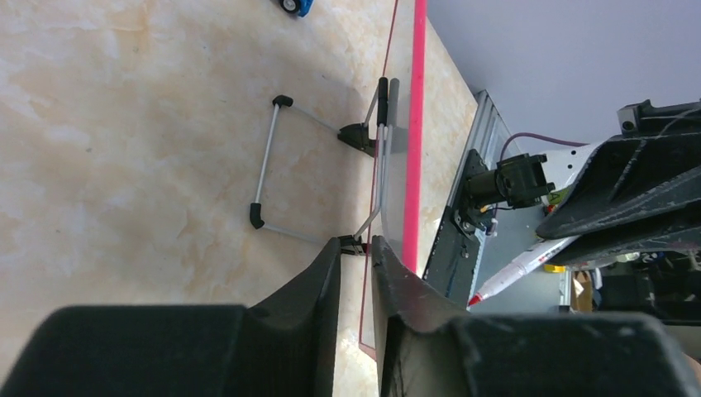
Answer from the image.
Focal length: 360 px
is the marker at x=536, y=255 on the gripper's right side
Yep
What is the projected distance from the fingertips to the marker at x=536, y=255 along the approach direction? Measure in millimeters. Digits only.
16
